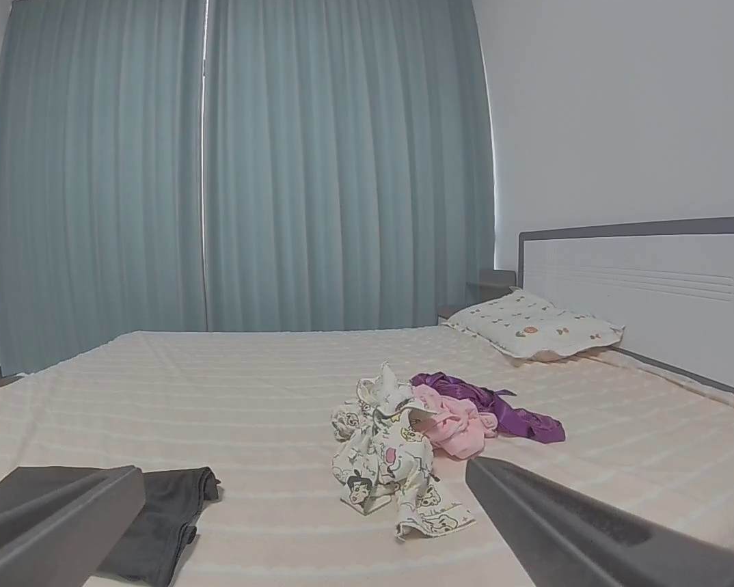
[request] Estimate the real-world distance between point (232, 372) and point (85, 42). Round it. Reply in plain English.
[reply] Around 2.4 meters, point to point.
[request] Which is further off, point (232, 372) or point (74, 98)? Reply in plain English.
[reply] I think point (74, 98).
[request] What distance separates point (143, 266) from the camera? Round it. Reply in plain English.
[reply] Close to 1.8 meters.
[request] Give me the depth of point (455, 76). Round it. Reply in plain English.
[reply] 1.9 meters from the camera.
[request] What distance separates point (9, 51) from the camera? Round it. Reply in plain English.
[reply] The depth is 1.4 meters.
[request] What's the range from the camera to point (52, 342)? Round it. Reply in plain English.
[reply] Estimated at 1.7 meters.
[request] How far does the camera sit from point (85, 42)? Round it. Reply in plain English.
[reply] Point (85, 42) sits about 1.5 meters away.
